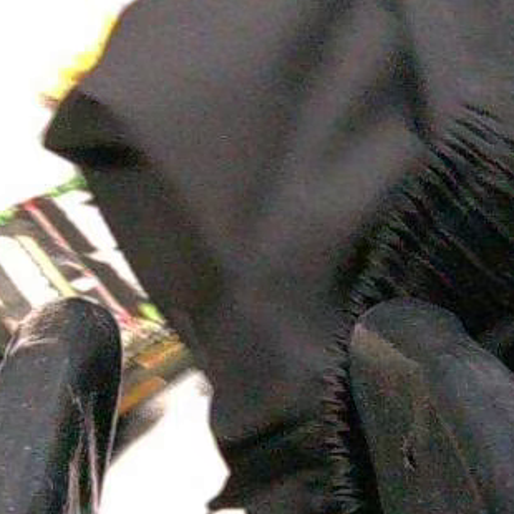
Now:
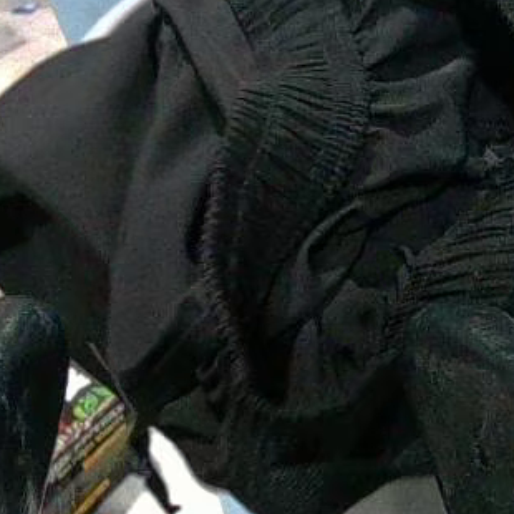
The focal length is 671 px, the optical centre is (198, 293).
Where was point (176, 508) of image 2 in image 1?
hidden
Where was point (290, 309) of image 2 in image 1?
hidden
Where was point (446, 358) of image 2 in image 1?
on the gripper
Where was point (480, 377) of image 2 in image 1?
on the gripper
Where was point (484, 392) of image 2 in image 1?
on the gripper
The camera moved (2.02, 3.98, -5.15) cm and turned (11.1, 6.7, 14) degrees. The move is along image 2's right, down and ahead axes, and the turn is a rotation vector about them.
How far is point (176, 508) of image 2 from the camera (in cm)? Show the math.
Same point in image 1: hidden, so can't triangulate
Estimated depth ~ 78.7 cm
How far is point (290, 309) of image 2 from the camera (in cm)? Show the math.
Same point in image 1: hidden, so can't triangulate
Estimated depth ~ 20.0 cm
